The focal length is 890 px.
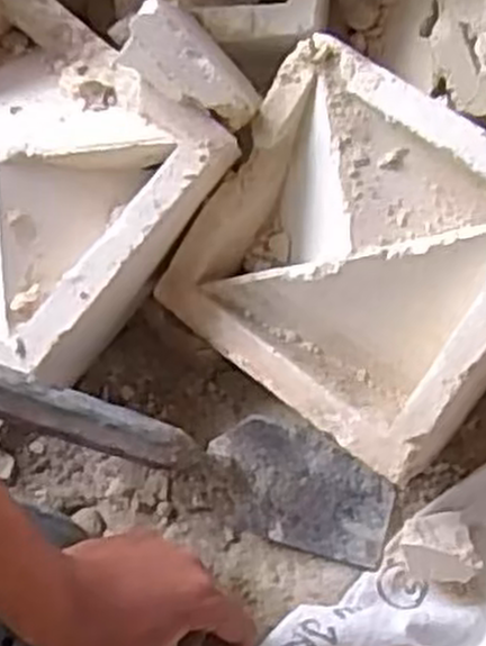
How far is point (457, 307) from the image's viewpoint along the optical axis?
51.3 centimetres

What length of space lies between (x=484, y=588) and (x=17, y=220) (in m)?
0.363

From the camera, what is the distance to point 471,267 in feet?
1.629

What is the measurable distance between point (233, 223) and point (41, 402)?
16.1 centimetres

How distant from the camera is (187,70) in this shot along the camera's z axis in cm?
50.1

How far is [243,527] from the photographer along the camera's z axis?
555 millimetres

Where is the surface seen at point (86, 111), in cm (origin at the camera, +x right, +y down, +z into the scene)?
(-9.3, -12.7, 54.9)

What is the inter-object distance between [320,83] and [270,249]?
0.381ft

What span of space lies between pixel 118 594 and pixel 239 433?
0.129m

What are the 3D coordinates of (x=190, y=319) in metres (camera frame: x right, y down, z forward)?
(-0.032, -0.002, 0.573)

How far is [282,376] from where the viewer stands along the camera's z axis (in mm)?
536

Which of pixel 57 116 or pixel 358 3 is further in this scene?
pixel 358 3

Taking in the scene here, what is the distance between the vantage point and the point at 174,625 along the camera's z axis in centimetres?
47.2

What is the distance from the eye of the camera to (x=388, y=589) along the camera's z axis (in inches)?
21.91

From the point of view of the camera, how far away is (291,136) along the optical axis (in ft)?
1.764

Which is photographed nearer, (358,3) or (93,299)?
(93,299)

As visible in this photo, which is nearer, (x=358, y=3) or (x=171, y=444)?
(x=171, y=444)

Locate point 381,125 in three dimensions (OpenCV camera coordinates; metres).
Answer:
(0.082, -0.117, 0.519)

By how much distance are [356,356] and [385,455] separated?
0.245 feet

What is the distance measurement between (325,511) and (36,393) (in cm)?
19.1

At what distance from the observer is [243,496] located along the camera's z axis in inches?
21.86
